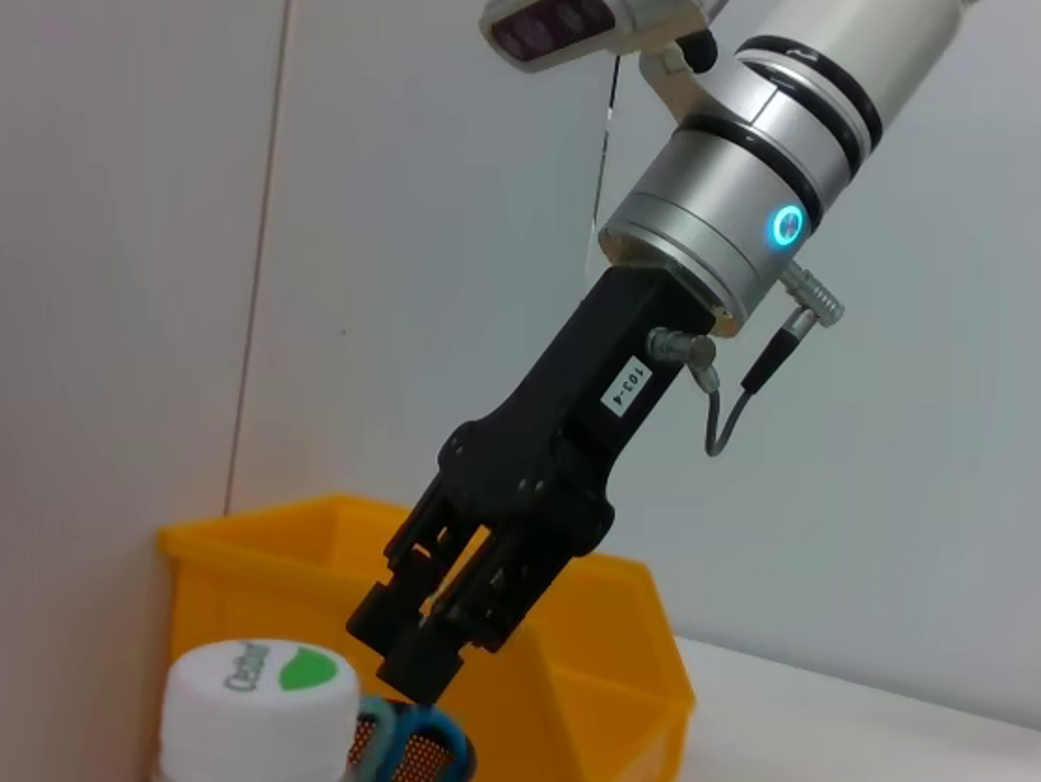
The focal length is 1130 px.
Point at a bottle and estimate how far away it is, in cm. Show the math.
Location: (258, 711)
Edges: (161, 731), (354, 731)
Span in pixels = 354 - 161 = 193 px
Physical span ≈ 3.1 cm
Distance from the camera = focal length * physical span / span in pixels = 1130 * 3.1 / 193 = 18.2 cm
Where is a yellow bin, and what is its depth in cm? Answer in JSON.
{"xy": [524, 709], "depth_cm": 44.4}
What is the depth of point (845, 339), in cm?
83.4
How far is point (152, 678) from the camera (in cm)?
51.8
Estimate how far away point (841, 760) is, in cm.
67.5
